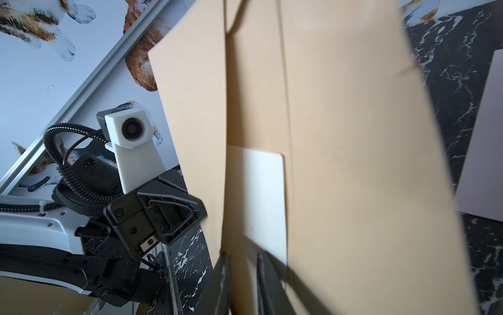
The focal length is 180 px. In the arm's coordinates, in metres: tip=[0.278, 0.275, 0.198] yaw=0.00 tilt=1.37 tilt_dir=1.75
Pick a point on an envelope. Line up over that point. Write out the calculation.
Envelope: at (292, 78)
Going straight down, the gripper lands at: (251, 263)
Offset right in the image ≈ 0.065 m
Offset up in the image ≈ 0.022 m
Image right, in the arm's axes = (cos(yaw), sin(yaw)) = (cos(0.00), sin(0.00)) = (1.000, 0.000)
Image up, in the arm's axes = (-sin(yaw), cos(yaw)) = (0.000, 1.000)
Move = offset right * image right + offset up * image up = 0.065 * (1.000, 0.000) + 0.022 * (0.000, 1.000) = (0.065, 0.022) m
Target = tip + move = (0.278, 0.275) + (0.065, 0.022) = (0.343, 0.297) m
Distance to move = sqrt(0.065^2 + 0.022^2) = 0.069 m
Lined up to begin with (within 0.02 m)? 0.069 >= 0.02, so no
